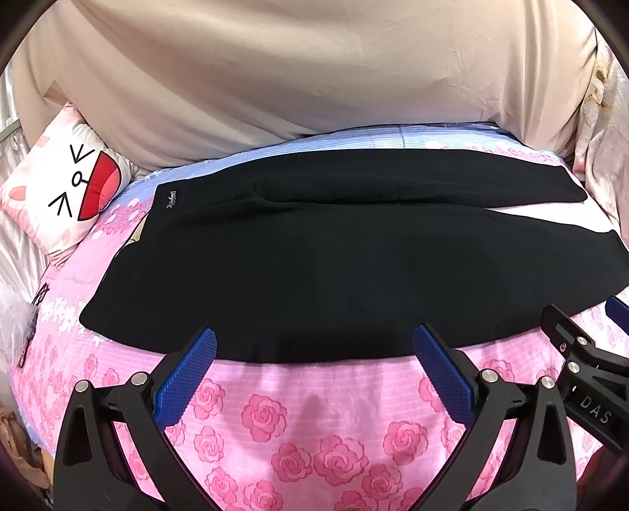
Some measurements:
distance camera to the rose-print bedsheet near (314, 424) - 14.5 cm
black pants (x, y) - (334, 267)
